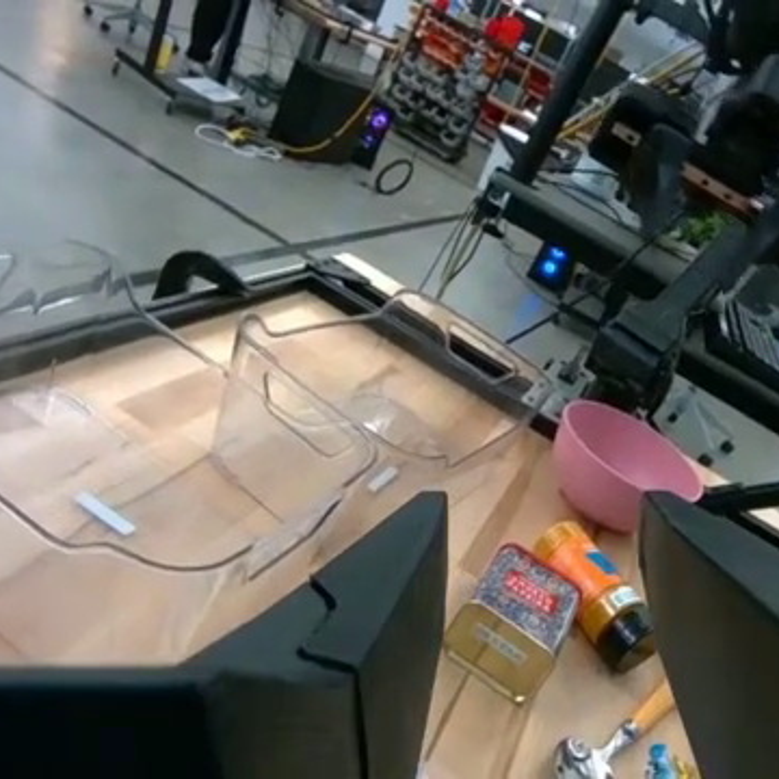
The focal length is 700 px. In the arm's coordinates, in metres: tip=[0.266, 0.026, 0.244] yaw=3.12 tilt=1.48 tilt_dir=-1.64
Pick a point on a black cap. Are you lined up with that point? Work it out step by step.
Black cap: at (626, 648)
Where the gripper would land, going straight down: below the picture
Offset right in the picture ≈ 0.209 m
Offset up in the picture ≈ 0.270 m
Picture right, in the arm's axes = (cos(yaw), sin(yaw)) = (cos(3.12), sin(3.12)) = (-1.000, 0.022)
Picture up, in the arm's axes = (-sin(yaw), cos(yaw)) = (-0.022, -1.000)
Move = offset right × picture right + offset up × picture up = 0.209 × (-1.000, 0.022) + 0.270 × (-0.022, -1.000) = (-0.215, -0.265) m
New position = tip + move = (0.266, 0.026) + (-0.215, -0.265) = (0.051, -0.239) m
Length of the move = √((-0.215)² + (-0.265)²) = 0.341 m
Lined up (within 0.02 m)? 0.341 ≥ 0.02, so no
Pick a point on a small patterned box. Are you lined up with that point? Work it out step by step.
Small patterned box: at (507, 630)
Where the gripper would land, going straight down: below the picture
Offset right in the picture ≈ 0.107 m
Offset up in the picture ≈ 0.225 m
Picture right, in the arm's axes = (cos(yaw), sin(yaw)) = (cos(3.12), sin(3.12)) = (-1.000, 0.022)
Picture up, in the arm's axes = (-sin(yaw), cos(yaw)) = (-0.022, -1.000)
Move = offset right × picture right + offset up × picture up = 0.107 × (-1.000, 0.022) + 0.225 × (-0.022, -1.000) = (-0.112, -0.223) m
New position = tip + move = (0.266, 0.026) + (-0.112, -0.223) = (0.154, -0.197) m
Length of the move = √((-0.112)² + (-0.223)²) = 0.250 m
Lined up (within 0.02 m)? 0.250 ≥ 0.02, so no
